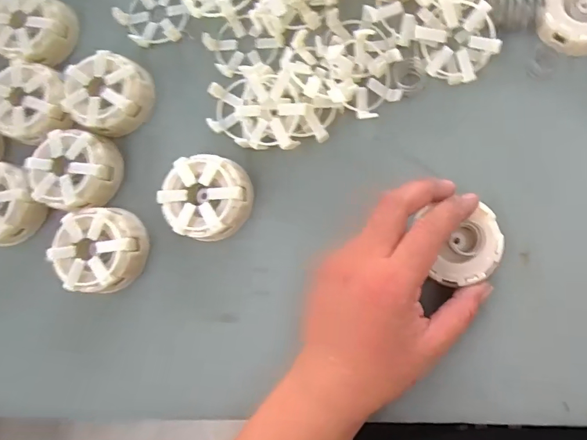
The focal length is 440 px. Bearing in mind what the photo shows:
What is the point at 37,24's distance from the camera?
0.373 m

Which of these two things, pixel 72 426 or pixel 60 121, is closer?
pixel 60 121

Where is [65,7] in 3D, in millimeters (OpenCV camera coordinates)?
(-181, -174, 386)

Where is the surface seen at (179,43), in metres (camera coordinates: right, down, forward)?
(-0.090, -0.145, 0.374)

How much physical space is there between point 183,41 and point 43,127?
0.126m

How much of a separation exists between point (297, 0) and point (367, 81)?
85 mm

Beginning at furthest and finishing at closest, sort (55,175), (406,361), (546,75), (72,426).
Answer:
(72,426) > (55,175) > (546,75) > (406,361)

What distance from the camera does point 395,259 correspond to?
0.853 feet

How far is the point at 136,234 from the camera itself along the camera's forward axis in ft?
1.172

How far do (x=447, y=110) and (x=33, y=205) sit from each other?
12.61 inches

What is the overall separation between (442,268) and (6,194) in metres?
0.326

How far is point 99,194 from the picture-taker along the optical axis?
36.7 cm

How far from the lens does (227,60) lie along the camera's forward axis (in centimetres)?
36.2

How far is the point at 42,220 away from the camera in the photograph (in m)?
0.381

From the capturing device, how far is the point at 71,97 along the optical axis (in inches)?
14.16

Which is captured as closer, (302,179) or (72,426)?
(302,179)

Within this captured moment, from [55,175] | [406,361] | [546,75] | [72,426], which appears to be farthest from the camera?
[72,426]

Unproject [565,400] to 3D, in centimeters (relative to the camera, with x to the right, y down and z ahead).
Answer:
(18.4, 12.2, 28.0)

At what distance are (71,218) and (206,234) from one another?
0.098 metres

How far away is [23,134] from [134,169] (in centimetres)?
8.5

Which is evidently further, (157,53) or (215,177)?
(157,53)

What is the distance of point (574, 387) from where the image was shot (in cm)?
27.9

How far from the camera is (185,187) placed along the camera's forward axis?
0.336 meters
